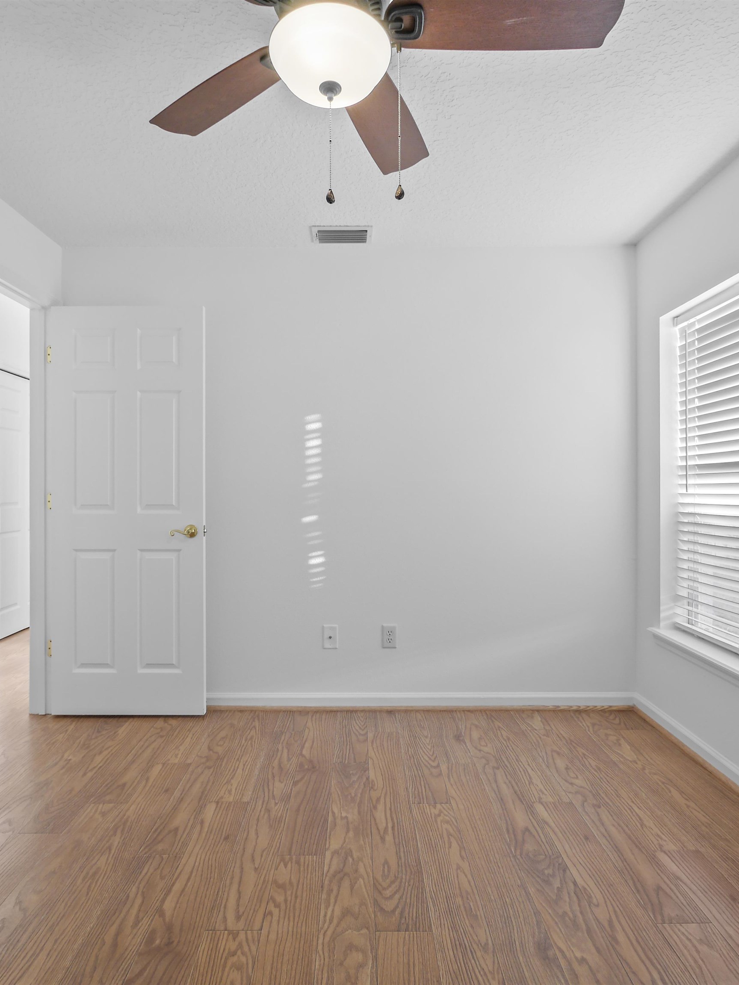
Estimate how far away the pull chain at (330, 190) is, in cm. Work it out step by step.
Opposite edges: (330, 107), (330, 203)
Actual size ≈ 21.0 cm
Size in the image = 203 − 107 = 96 px
Focal length ≈ 530 px
Distance = focal length × actual size ÷ size in the image = 530 × 21.0 ÷ 96 = 115.9 cm
